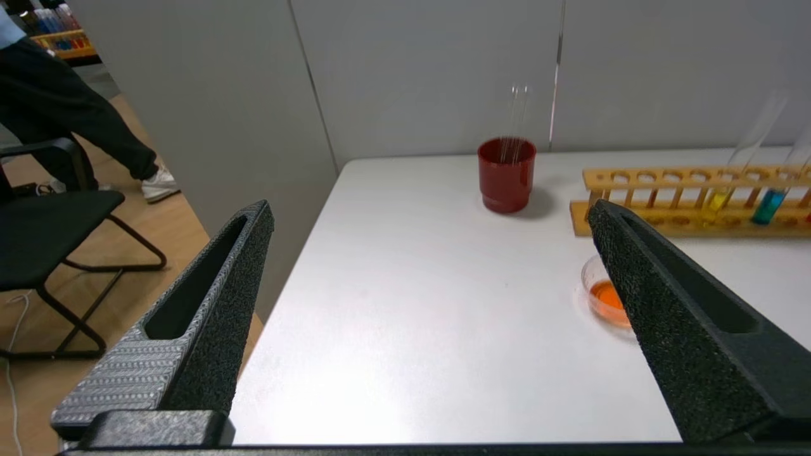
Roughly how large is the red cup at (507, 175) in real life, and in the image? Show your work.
True span ≈ 11.2 cm
Edge pixels: (507, 137), (507, 213)
Span in pixels = 213 - 137 = 76 px
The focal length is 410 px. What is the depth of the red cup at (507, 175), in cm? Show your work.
Depth = focal length · true span / span in pixels = 410 · 11.2 / 76 = 60.4 cm
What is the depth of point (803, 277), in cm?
44.9
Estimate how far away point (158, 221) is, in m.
2.25
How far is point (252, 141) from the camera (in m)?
0.83
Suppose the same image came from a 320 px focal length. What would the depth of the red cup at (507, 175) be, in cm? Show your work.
Depth = focal length · true span / span in pixels = 320 · 11.2 / 76 = 47.2 cm
